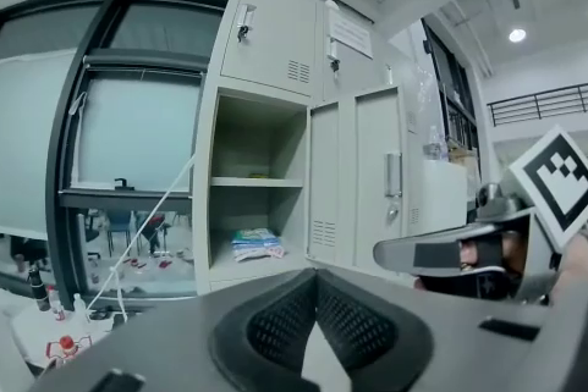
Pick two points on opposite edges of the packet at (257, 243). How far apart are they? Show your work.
Physical size ≈ 12.8 cm
Edges: (231, 246), (280, 241)
Size in the image = √((280 - 231)² + (246 - 241)²) = 49 px
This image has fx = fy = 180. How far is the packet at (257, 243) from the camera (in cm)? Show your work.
Depth = focal length · physical size / size in the image = 180 · 12.8 / 49 = 47.0 cm
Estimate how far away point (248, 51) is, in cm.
41.8
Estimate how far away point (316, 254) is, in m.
0.480
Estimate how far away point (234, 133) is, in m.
0.771
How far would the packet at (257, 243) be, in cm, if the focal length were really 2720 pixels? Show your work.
Depth = focal length · physical size / size in the image = 2720 · 12.8 / 49 = 710.5 cm
